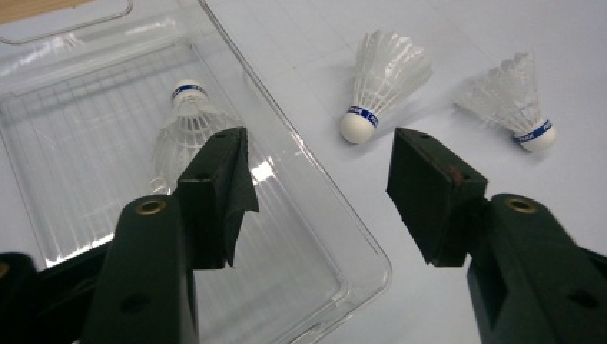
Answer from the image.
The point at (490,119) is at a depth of 26.5cm.
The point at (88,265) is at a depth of 6.8cm.
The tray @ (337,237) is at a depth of 21.5cm.
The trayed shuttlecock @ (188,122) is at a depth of 22.8cm.
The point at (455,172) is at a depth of 8.2cm.
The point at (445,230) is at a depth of 8.3cm.
